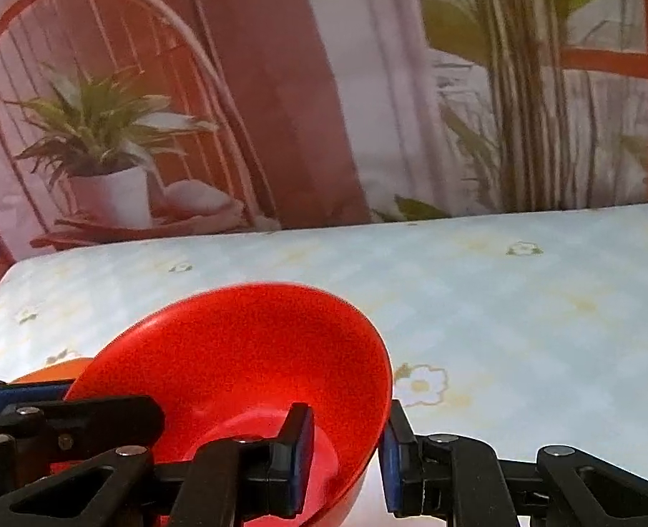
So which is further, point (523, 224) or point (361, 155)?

point (361, 155)

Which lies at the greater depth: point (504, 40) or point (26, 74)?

point (26, 74)

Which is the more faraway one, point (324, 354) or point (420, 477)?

point (324, 354)

